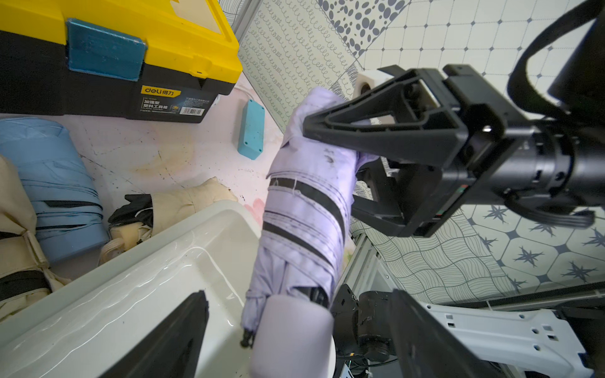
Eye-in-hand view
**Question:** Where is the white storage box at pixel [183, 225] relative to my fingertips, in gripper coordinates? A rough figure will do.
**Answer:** 11 centimeters to the left; 3 centimeters down; 10 centimeters forward.

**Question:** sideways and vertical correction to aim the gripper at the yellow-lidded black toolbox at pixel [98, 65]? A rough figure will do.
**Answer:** 23 centimeters to the left; 9 centimeters up.

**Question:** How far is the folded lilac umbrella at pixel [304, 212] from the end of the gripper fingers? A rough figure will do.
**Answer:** 4 centimeters.

